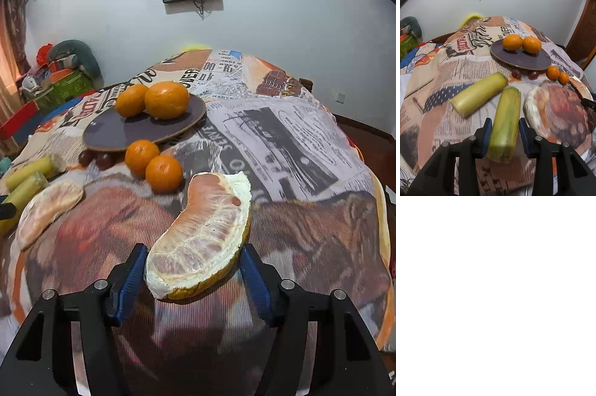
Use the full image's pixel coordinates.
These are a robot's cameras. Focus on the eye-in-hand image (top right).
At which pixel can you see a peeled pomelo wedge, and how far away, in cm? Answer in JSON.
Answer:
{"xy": [536, 108], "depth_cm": 13.7}

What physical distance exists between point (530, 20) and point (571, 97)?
5.496ft

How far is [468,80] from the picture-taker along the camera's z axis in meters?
0.183

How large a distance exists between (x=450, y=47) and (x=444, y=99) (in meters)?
0.210

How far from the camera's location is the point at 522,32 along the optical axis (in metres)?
0.437

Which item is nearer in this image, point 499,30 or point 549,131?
point 549,131

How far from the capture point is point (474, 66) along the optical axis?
21.2 centimetres

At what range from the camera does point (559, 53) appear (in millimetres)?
333

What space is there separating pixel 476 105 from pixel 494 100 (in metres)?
0.037

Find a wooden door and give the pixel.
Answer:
[593,27]

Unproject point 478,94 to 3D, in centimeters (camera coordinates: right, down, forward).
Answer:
(-3.1, -0.5, 14.3)

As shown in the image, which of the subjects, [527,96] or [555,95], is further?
[555,95]

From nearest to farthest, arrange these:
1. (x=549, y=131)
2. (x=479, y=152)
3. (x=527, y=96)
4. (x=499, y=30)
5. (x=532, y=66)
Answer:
(x=479, y=152) < (x=549, y=131) < (x=527, y=96) < (x=532, y=66) < (x=499, y=30)

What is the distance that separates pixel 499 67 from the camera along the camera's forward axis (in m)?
0.218

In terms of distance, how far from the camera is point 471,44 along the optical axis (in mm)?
291

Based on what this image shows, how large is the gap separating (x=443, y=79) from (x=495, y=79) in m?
0.120

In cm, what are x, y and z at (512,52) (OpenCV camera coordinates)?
(4.5, -14.5, 26.7)

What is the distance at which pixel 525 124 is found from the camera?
10.0cm

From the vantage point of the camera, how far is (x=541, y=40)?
1.284 feet
